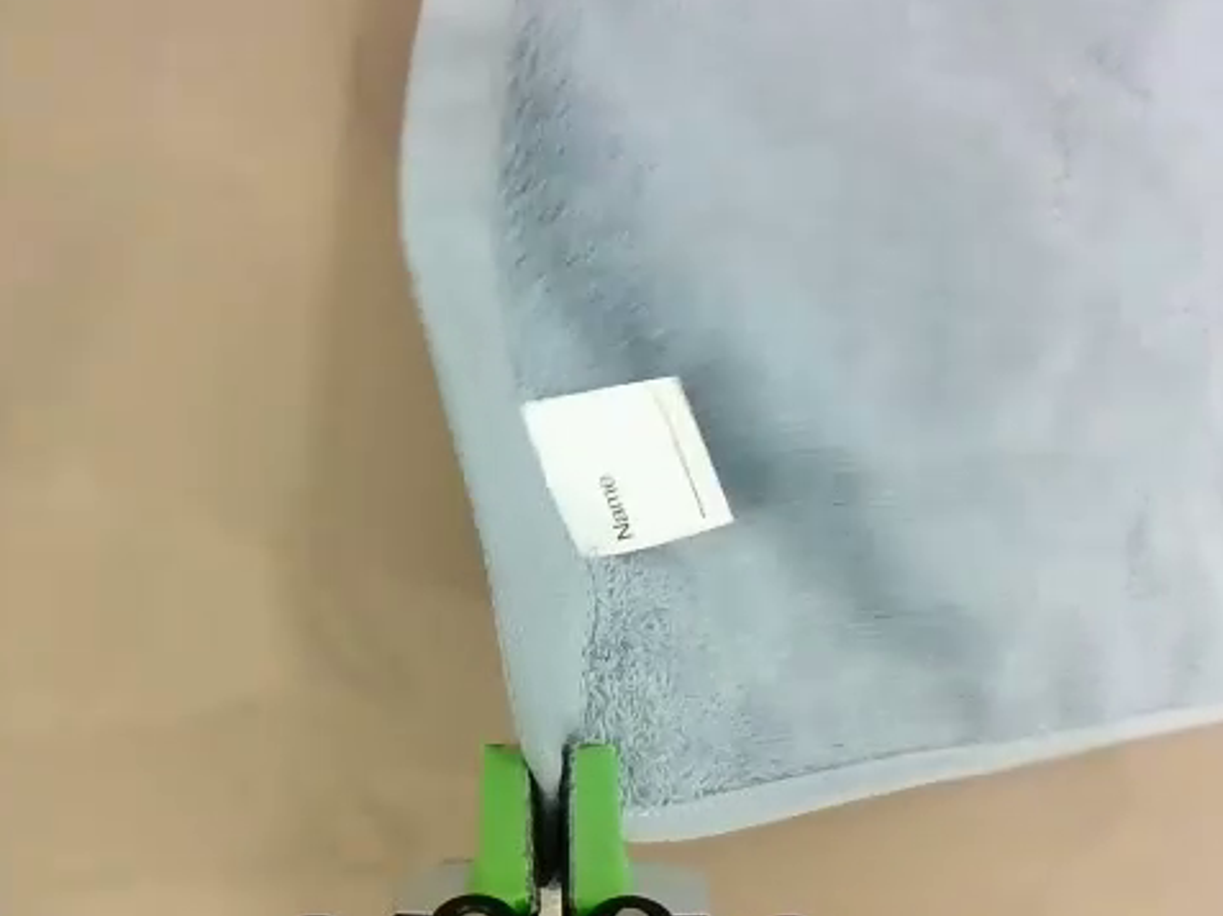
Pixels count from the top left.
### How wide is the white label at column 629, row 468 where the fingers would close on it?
3.3 centimeters

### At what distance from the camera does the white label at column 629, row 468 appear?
18.0 centimeters

